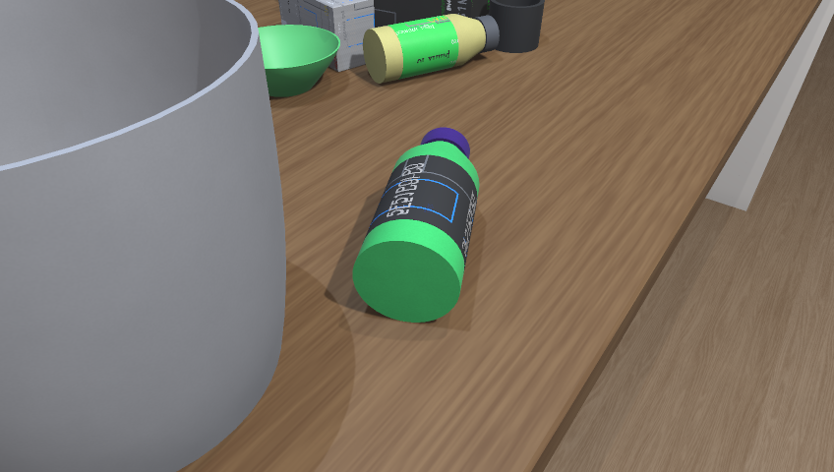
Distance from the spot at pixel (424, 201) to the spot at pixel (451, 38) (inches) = 10
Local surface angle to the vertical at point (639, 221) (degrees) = 90
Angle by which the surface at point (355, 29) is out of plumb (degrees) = 0
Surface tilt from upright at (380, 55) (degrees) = 1
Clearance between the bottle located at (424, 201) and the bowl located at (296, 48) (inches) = 5
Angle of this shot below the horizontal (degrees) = 38
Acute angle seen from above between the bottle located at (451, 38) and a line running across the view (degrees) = 29
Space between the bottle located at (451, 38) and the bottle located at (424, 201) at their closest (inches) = 5
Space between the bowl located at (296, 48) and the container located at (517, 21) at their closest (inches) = 6
